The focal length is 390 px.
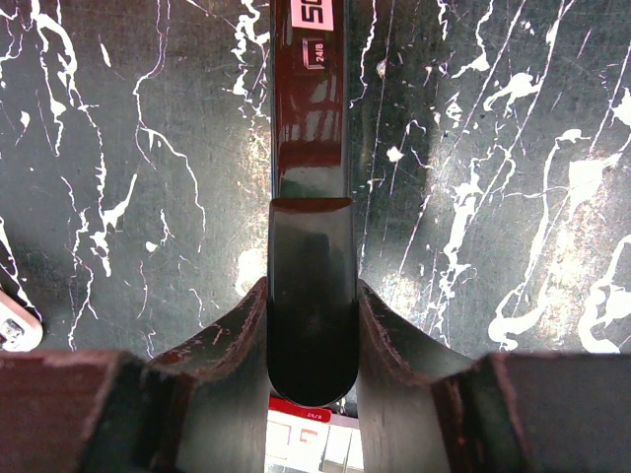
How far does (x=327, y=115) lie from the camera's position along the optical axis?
0.403ft

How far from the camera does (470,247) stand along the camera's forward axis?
0.588 ft

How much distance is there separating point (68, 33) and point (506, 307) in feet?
0.807

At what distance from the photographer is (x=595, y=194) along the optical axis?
16.3 cm

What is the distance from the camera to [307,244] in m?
0.115

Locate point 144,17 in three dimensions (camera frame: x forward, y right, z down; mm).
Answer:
(172, -79, -101)

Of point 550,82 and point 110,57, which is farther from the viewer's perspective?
point 110,57

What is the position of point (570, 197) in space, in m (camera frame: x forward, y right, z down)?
(0.165, 0.108, -0.019)

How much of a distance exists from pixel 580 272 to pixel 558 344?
0.038 m

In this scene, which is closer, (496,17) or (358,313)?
(358,313)

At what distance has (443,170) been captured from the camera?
171 millimetres

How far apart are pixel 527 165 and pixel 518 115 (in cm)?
2.1

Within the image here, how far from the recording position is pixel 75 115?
0.632 feet

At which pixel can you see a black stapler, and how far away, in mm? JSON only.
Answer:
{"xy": [311, 197], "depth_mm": 121}

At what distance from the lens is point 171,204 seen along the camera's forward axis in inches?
7.82

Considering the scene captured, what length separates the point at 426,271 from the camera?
0.611ft

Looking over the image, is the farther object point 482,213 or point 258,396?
point 482,213

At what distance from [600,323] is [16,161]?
309 millimetres
